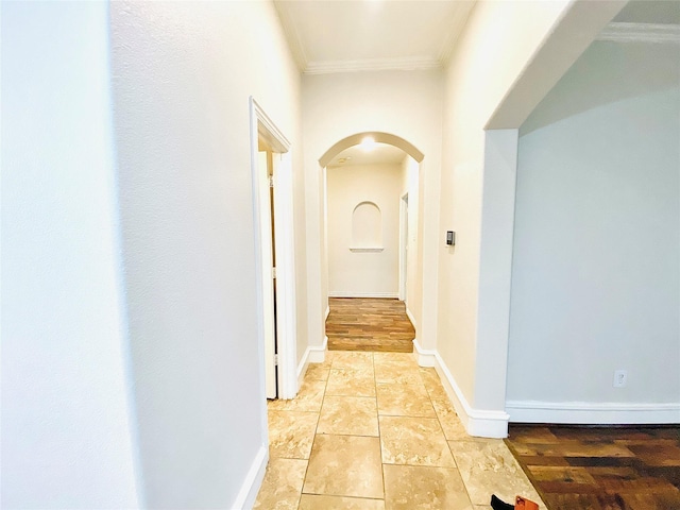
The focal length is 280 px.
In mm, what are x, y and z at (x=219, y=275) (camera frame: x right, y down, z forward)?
(-473, 81, 1081)

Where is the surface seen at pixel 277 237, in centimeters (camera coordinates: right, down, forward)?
(-48, -13, 212)

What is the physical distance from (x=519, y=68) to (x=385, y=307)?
420 centimetres

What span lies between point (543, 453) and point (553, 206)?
155 centimetres

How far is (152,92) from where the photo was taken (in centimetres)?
72

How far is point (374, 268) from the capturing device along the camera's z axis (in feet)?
19.1

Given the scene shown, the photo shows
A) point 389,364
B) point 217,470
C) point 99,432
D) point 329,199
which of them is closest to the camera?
point 99,432

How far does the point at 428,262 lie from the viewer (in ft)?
8.83

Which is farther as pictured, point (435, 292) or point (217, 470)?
point (435, 292)

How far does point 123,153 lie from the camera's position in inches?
24.9

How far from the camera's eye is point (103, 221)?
0.62 metres

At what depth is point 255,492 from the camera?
1387mm

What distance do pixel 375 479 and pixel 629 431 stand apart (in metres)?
1.81

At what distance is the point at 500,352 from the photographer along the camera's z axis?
1757mm

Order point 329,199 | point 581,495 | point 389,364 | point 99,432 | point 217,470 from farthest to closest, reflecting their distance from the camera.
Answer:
point 329,199, point 389,364, point 581,495, point 217,470, point 99,432

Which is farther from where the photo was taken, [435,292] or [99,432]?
[435,292]

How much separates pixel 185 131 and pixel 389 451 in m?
1.96

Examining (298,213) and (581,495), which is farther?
(298,213)

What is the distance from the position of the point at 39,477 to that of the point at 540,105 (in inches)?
111

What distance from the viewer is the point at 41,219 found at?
648 millimetres

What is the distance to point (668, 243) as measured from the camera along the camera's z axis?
1784mm

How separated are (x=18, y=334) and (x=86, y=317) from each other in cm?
21

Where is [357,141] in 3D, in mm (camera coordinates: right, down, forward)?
(175, -1132, 2756)
